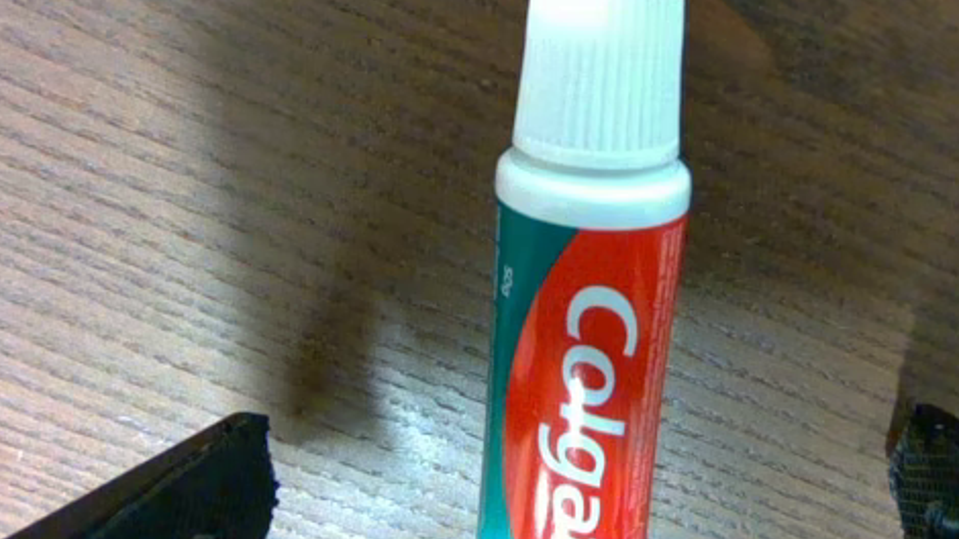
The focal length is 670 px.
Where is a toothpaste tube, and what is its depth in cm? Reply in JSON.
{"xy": [592, 178], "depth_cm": 6.7}
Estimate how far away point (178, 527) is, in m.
0.074
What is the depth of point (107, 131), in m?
0.088
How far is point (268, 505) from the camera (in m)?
0.095
